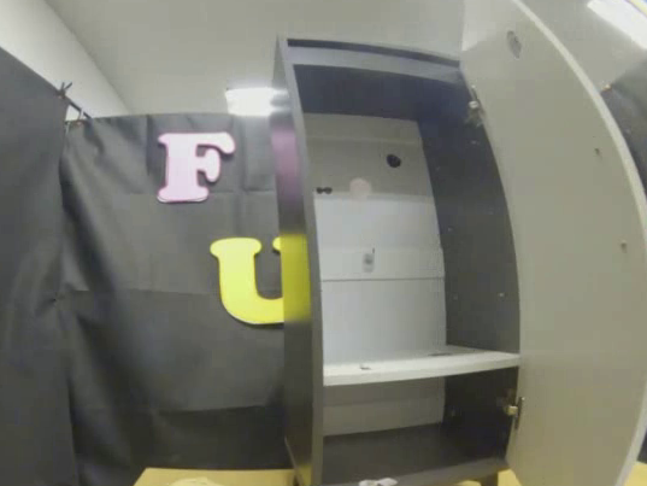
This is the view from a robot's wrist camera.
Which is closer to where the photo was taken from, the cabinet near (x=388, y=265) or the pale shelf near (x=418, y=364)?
the pale shelf
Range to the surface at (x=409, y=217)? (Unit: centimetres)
about 96.0 centimetres
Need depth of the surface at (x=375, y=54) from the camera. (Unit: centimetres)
about 72.1 centimetres
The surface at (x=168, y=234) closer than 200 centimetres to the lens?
yep
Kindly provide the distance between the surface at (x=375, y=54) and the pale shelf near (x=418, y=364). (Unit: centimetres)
about 67.5 centimetres
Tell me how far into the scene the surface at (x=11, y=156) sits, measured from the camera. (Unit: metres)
about 0.902 metres
